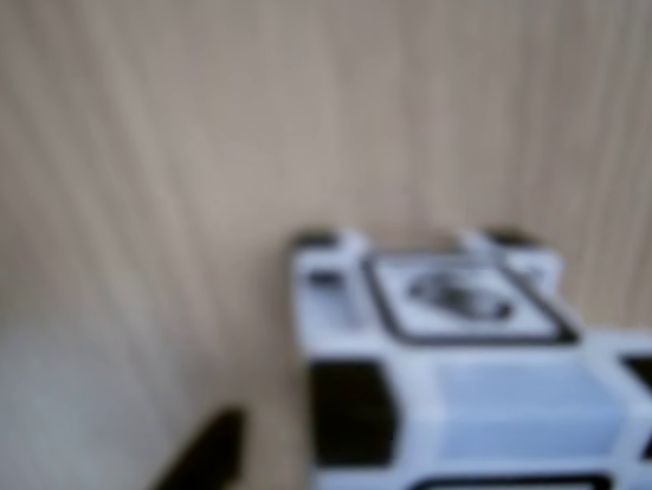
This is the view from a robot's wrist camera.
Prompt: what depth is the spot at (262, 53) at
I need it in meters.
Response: 0.067 m

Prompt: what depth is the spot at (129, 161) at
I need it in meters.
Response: 0.074 m

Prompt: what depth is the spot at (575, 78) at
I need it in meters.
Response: 0.073 m

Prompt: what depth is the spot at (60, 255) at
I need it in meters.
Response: 0.082 m

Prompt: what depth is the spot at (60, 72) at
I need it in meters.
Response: 0.065 m

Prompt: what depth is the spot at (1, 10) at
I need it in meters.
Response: 0.059 m

